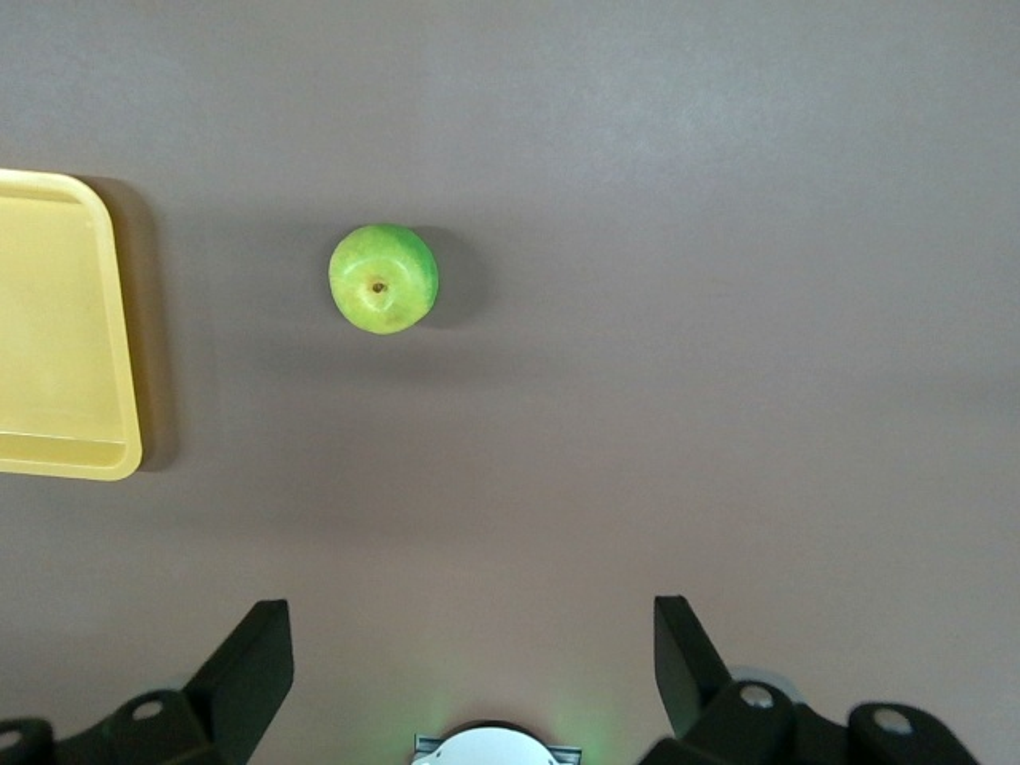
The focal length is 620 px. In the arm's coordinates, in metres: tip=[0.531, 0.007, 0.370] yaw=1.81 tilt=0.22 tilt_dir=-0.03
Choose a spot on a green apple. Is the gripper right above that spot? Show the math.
Green apple: at (384, 274)
Going straight down, the gripper lands at: (522, 310)
Gap right in the image ≈ -0.096 m
Gap up in the image ≈ 0.041 m
Image right, in the arm's axes = (cos(yaw), sin(yaw)) = (cos(1.81), sin(1.81)) = (-0.237, 0.972)
Image up, in the arm's axes = (-sin(yaw), cos(yaw)) = (-0.972, -0.237)
Move = gap right * image right + gap up * image up = -0.096 * (-0.237, 0.972) + 0.041 * (-0.972, -0.237) = (-0.017, -0.103) m
Target = tip + move = (0.531, 0.007) + (-0.017, -0.103) = (0.514, -0.096) m
Distance to move = sqrt((-0.017)^2 + (-0.103)^2) = 0.104 m
Lined up (within 0.02 m)? 0.104 >= 0.02, so no
